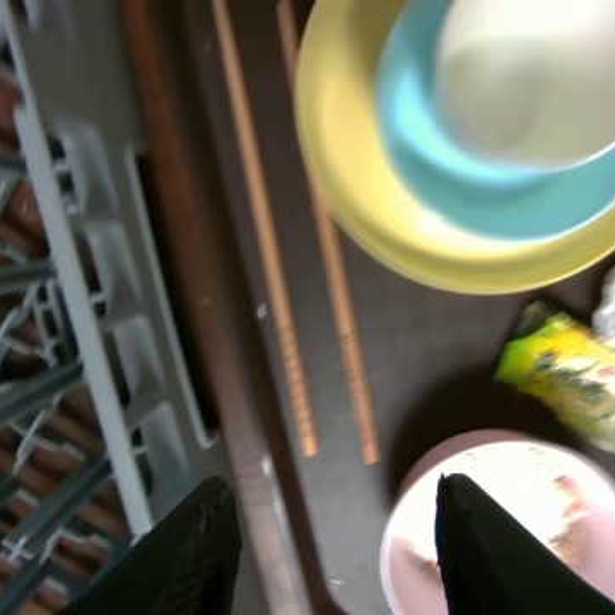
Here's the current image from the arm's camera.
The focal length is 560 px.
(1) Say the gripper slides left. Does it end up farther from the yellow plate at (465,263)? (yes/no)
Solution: Yes.
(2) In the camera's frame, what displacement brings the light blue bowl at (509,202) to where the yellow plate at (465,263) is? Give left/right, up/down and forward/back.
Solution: Left 1.8cm, down 2.8cm and forward 1.5cm.
